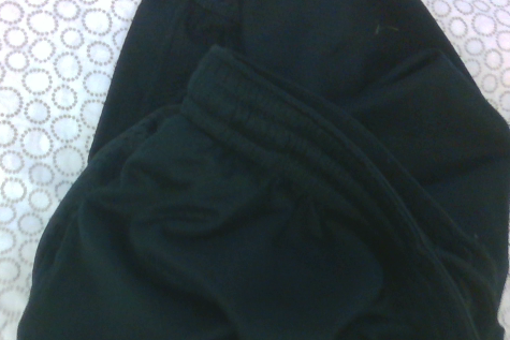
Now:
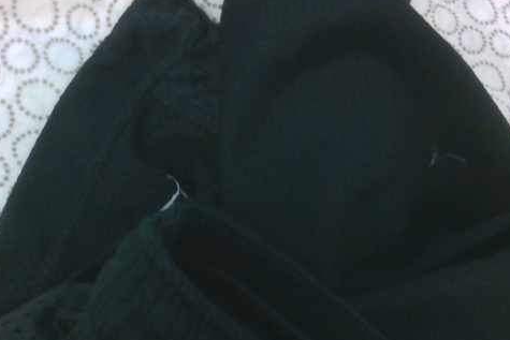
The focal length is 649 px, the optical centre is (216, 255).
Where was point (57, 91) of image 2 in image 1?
[135, 3]
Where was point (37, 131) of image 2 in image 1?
[126, 28]
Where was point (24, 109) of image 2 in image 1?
[117, 15]
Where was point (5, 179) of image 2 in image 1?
[110, 59]
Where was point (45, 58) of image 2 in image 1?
out of view
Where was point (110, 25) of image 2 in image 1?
out of view
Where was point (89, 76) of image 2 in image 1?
out of view
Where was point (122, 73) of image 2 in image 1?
out of view
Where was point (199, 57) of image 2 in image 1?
out of view
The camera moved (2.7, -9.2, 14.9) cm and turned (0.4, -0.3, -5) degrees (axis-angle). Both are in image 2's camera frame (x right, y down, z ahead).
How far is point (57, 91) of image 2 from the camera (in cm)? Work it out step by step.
Same point in image 1: (135, 3)
Lens distortion: small
With the camera's turn undone = (135, 3) rotated by (-0.4, 0.3, 5) degrees = (161, 2)
Disparity in x = 161 - 57 = 104 px
Pixels from centre = 161 - 216 = -55 px
Depth = (focal length × move right - pixels from centre × move ahead) / disparity = (649 × 2.7 - (-55) × 14.9) / 104 = (1752.3 - (-819.5)) / 104 = 2571.8 / 104 = 24.7 cm
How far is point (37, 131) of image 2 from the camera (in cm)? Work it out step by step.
Same point in image 1: (126, 28)
Lens distortion: small
With the camera's turn undone = (126, 28) rotated by (-0.4, 0.3, 5) degrees = (150, 26)
Disparity in x = 150 - 37 = 113 px
Pixels from centre = 150 - 216 = -66 px
Depth = (focal length × move right - pixels from centre × move ahead) / disparity = (649 × 2.7 - (-66) × 14.9) / 113 = (1752.3 - (-983.4)) / 113 = 2735.7 / 113 = 24.2 cm
